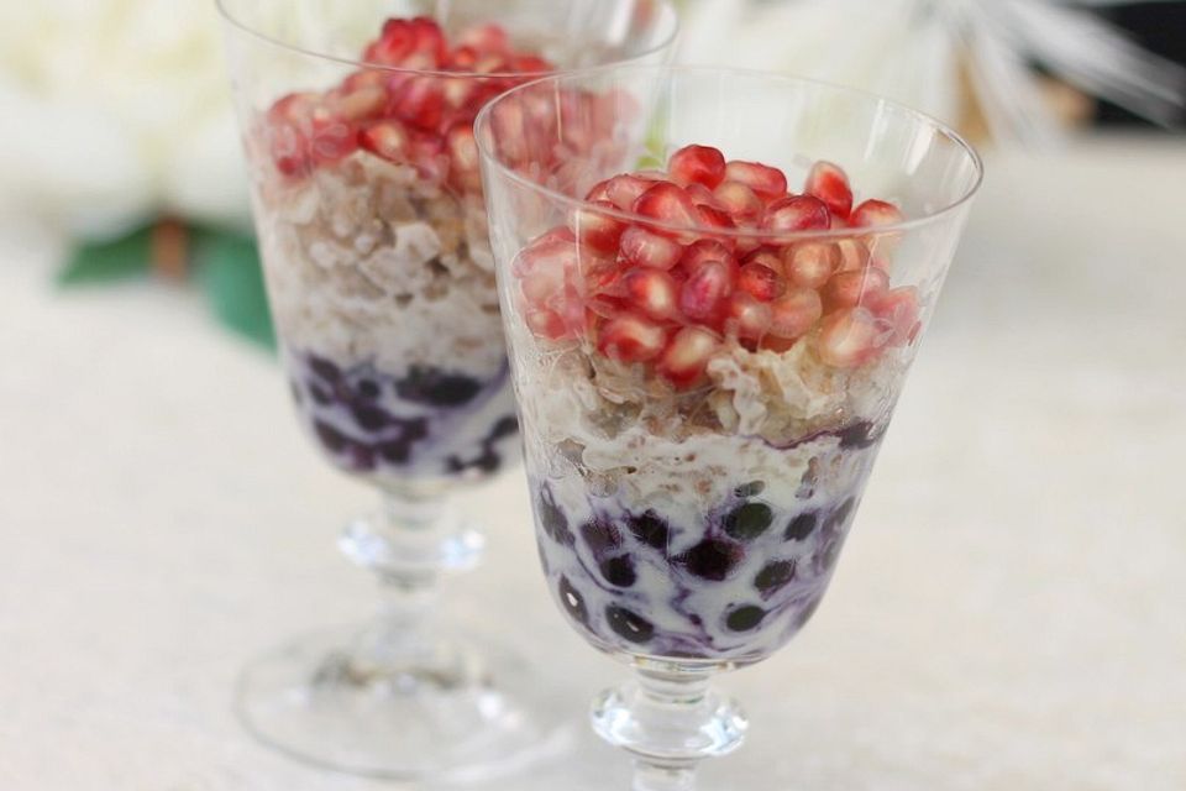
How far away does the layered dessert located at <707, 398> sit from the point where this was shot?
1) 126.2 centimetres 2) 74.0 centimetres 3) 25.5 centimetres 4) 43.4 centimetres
4
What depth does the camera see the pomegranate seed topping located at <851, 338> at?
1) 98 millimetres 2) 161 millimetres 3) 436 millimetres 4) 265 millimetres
3
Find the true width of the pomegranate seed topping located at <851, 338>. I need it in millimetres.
9 millimetres
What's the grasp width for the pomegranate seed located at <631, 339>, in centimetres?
0.7 centimetres
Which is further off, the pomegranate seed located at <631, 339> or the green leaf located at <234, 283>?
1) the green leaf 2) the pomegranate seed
1
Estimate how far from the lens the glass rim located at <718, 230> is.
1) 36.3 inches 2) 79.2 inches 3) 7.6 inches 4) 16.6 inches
4
